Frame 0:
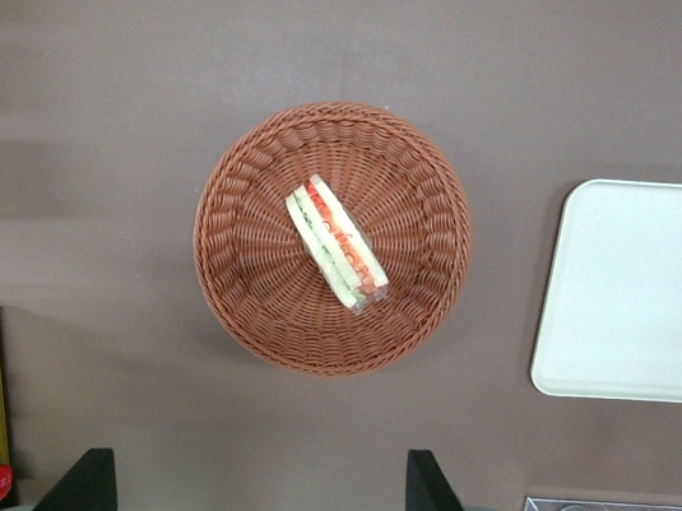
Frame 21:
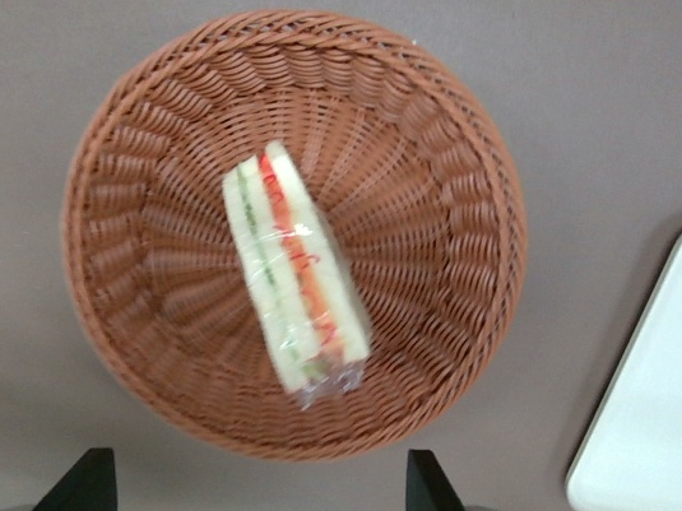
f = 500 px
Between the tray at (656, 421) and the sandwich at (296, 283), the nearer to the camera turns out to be the sandwich.
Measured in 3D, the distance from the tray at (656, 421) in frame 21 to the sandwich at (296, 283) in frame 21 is 33 centimetres.
